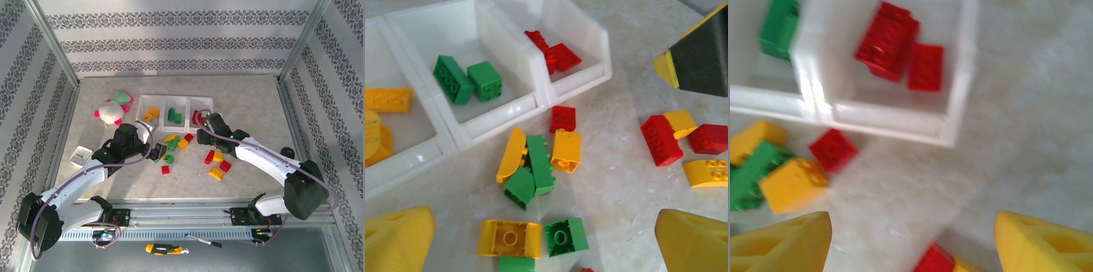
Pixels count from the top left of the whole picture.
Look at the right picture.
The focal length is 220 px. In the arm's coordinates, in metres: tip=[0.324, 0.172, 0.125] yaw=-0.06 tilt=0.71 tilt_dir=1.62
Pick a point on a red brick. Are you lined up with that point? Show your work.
Red brick: pixel (934, 262)
Where the gripper would land, going straight down: (924, 209)
Gap right in the picture ≈ 0.008 m
Gap up in the picture ≈ -0.038 m
Picture right, in the arm's axes = (cos(yaw), sin(yaw)) = (cos(-0.06), sin(-0.06)) = (0.998, -0.060)
Picture up, in the arm's axes = (-sin(yaw), cos(yaw)) = (0.060, 0.998)
Move = gap right × picture right + gap up × picture up = 0.008 × (0.998, -0.060) + (-0.038) × (0.060, 0.998) = (0.006, -0.038) m
New position = tip + move = (0.324, 0.172) + (0.006, -0.038) = (0.330, 0.134) m
Length of the move = √(0.006² + (-0.038)²) = 0.038 m
Lined up (within 0.02 m)? 0.038 ≥ 0.02, so no
